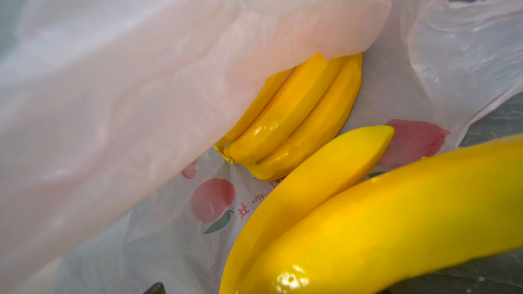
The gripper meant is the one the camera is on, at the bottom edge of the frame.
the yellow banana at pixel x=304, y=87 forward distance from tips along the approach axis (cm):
10.8
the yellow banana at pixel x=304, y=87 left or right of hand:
right
